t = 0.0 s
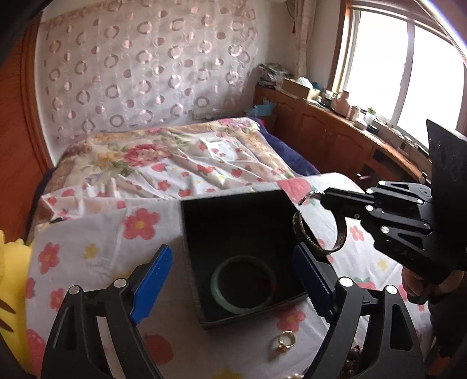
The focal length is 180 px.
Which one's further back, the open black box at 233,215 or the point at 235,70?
The point at 235,70
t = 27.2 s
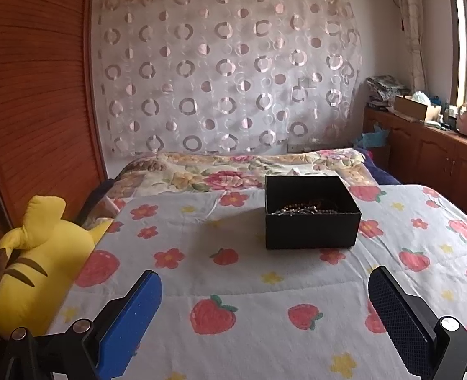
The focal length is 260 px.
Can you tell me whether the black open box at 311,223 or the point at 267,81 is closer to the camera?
The black open box at 311,223
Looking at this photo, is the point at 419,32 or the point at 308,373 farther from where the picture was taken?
The point at 419,32
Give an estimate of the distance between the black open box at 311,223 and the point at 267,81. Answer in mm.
About 1943 millimeters
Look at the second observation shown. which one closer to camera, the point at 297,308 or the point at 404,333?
The point at 404,333
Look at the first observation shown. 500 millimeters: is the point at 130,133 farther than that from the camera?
Yes
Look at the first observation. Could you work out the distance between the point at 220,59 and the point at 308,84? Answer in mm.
About 928 millimeters
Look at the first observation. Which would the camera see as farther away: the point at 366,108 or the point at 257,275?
The point at 366,108
